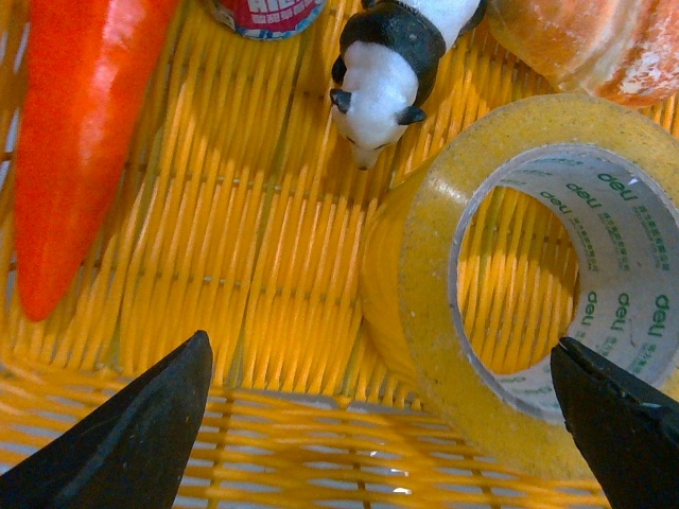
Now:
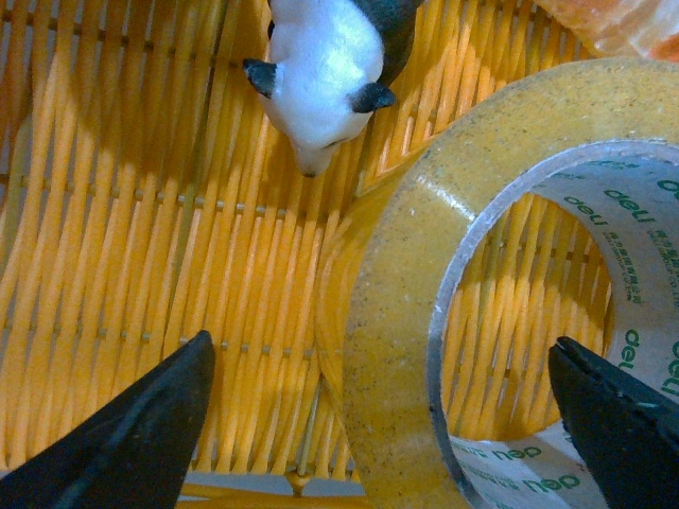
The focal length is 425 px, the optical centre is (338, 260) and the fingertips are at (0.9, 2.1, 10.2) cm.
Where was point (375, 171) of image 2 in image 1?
[403, 171]
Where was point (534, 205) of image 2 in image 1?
[519, 200]
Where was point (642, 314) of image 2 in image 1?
[598, 278]
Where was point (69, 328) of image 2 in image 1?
[184, 275]
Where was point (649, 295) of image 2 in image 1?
[602, 263]
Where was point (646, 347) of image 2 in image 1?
[601, 301]
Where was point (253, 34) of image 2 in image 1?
[320, 74]
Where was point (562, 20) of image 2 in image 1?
[536, 69]
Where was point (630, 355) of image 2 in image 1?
[591, 310]
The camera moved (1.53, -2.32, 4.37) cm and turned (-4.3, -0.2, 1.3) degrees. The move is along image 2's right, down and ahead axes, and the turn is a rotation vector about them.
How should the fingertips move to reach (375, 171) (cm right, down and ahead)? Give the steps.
Match in image 1: (403, 171)
Lens distortion: small
Without the rotation = (403, 171) rotated by (4.3, 0.2, -1.3) degrees = (403, 136)
Parallax in y = 136 - 171 = -35 px
Pixels from centre = 136 - 260 = -124 px
Depth = (focal length * move down - pixels from centre * move ahead) / parallax = (425 * (-2.32) - (-124) * 4.37) / (-35) = (-986 - (-541.88)) / (-35) = -444.12 / (-35) = 12.7 cm
Right of the camera = (x - centre x) * depth / focal length = (375 - 338) * 12.7 / 425 = 1.1 cm
Down from the camera = (y - centre y) * depth / focal length = (171 - 260) * 12.7 / 425 = -2.7 cm
From the fingertips = (right, down, depth) - fingertips = (1.1, -2.7, 12.7) - (0.9, 2.1, 10.2) = (0.2, -4.8, 2.5) cm
Is that point where the fingertips would close? no
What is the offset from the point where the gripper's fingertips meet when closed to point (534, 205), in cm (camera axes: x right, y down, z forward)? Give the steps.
Match in image 1: (519, 200)
Lens distortion: small
Without the rotation = (519, 200) rotated by (4.3, 0.2, -1.3) degrees = (522, 163)
Parallax in y = 163 - 205 = -42 px
Pixels from centre = 163 - 260 = -97 px
Depth = (focal length * move down - pixels from centre * move ahead) / parallax = (425 * (-2.32) - (-97) * 4.37) / (-42) = (-986 - (-423.89)) / (-42) = -562.11 / (-42) = 13.4 cm
Right of the camera = (x - centre x) * depth / focal length = (534 - 338) * 13.4 / 425 = 6.2 cm
Down from the camera = (y - centre y) * depth / focal length = (205 - 260) * 13.4 / 425 = -1.7 cm
From the fingertips = (right, down, depth) - fingertips = (6.2, -1.7, 13.4) - (0.9, 2.1, 10.2) = (5.3, -3.8, 3.2) cm
Is that point where the fingertips would close? no
